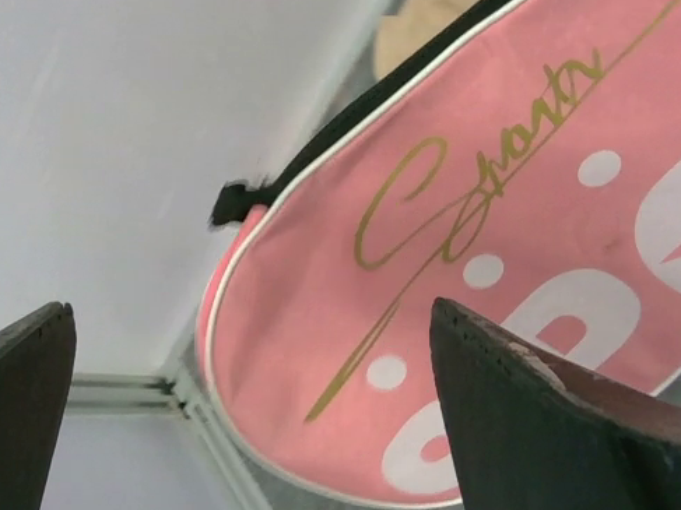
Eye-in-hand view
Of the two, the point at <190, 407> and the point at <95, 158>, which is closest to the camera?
the point at <95, 158>
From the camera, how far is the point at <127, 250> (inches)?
21.6 in
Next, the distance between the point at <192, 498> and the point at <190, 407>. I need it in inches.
3.6 in
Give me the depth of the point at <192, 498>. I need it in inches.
22.9 in
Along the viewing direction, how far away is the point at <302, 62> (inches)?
21.5 in
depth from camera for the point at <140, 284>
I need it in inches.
22.9 in
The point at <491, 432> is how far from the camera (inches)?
4.5 in
